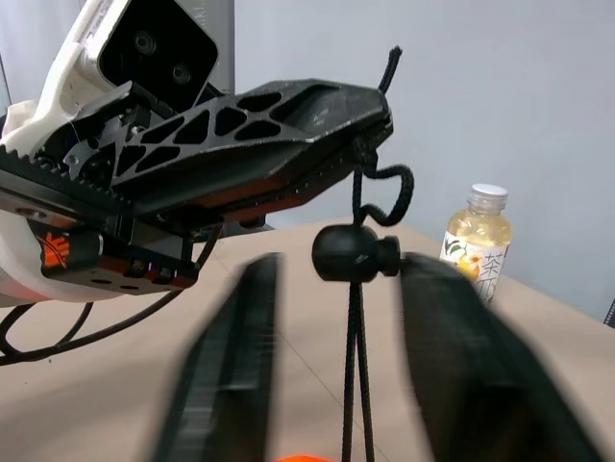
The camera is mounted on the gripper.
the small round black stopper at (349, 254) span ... 2 cm
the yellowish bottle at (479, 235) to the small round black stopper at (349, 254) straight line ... 36 cm
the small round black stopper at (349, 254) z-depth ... 9 cm
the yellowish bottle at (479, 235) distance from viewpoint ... 40 cm
